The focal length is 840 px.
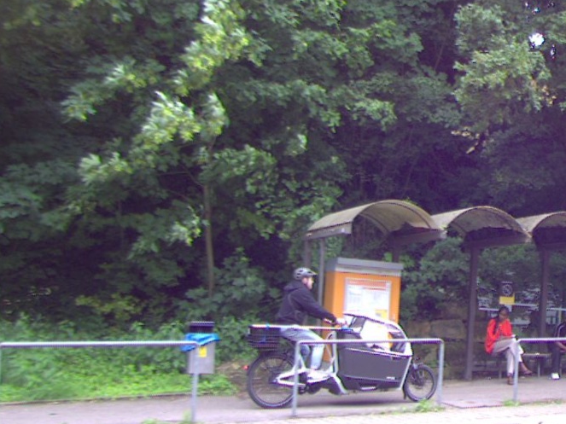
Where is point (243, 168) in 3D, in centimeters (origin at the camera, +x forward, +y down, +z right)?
(1392, -64, -55)

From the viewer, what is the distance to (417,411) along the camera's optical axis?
10194 millimetres

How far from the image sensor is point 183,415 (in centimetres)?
1007

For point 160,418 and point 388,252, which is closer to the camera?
point 160,418

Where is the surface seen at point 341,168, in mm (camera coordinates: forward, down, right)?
(15732, -765, 1077)

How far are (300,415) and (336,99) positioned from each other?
6.39 m

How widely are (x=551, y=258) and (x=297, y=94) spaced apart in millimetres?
6272

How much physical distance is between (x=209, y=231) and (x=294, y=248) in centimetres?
220

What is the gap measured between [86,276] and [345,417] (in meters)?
8.92

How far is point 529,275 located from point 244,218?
18.2 feet

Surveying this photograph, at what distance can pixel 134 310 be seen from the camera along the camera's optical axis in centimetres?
1647

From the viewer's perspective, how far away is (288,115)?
15.4 metres

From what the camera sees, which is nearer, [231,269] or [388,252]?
[231,269]

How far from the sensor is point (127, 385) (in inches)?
488

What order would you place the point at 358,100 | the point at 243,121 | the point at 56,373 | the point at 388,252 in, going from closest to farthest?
1. the point at 56,373
2. the point at 358,100
3. the point at 388,252
4. the point at 243,121

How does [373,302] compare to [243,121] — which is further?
[243,121]

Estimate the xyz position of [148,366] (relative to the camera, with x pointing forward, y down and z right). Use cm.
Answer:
(1392, 233, -202)

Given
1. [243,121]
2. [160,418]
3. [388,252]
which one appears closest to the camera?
[160,418]

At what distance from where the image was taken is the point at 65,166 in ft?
45.9

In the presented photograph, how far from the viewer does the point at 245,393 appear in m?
10.9

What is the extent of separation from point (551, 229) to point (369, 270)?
3435 millimetres

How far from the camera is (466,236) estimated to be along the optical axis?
14354mm

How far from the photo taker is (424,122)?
18.6 m
